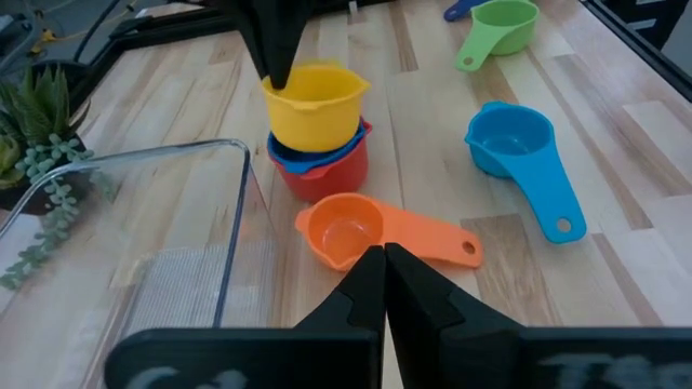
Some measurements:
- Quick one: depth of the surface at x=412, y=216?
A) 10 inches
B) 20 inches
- A
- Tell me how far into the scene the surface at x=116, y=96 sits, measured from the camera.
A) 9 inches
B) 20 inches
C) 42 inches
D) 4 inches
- B
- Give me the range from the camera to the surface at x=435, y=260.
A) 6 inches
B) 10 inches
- B
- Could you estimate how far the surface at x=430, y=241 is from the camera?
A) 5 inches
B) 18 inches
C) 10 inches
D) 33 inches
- C
